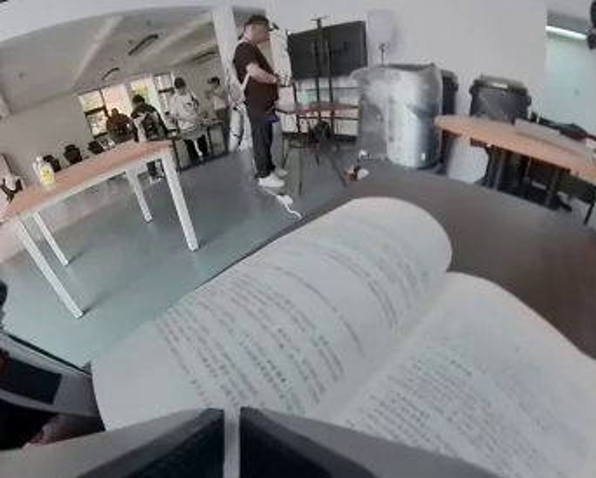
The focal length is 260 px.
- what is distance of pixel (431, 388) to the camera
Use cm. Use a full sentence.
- Pixel (431, 388) appears at a camera distance of 13cm.
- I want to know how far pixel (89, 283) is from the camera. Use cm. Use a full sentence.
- The picture puts pixel (89, 283) at a depth of 150cm.
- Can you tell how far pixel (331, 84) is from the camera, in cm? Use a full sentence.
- From the viewpoint of this photo, pixel (331, 84) is 353cm away.
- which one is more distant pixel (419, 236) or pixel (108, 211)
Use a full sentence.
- Between pixel (419, 236) and pixel (108, 211), the object deeper in the scene is pixel (108, 211).
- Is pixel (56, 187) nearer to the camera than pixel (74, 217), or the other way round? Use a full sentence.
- Between pixel (56, 187) and pixel (74, 217), the nearer to the camera turns out to be pixel (56, 187).
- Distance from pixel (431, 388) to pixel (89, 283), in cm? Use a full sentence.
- As the crow flies, pixel (89, 283) to pixel (431, 388) is 210cm.
